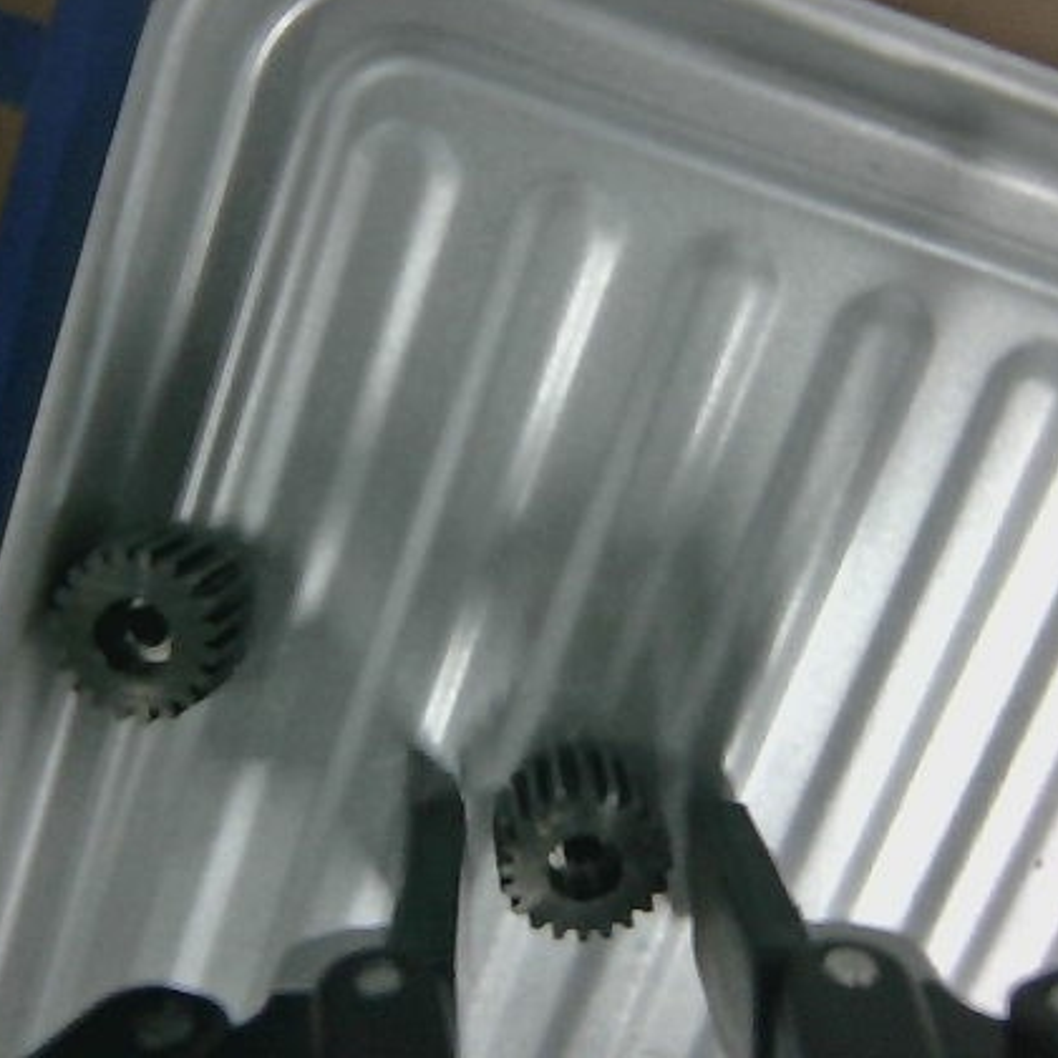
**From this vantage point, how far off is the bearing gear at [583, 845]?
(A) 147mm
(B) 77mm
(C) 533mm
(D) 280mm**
(A)

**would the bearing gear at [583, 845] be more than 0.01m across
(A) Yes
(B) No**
(A)

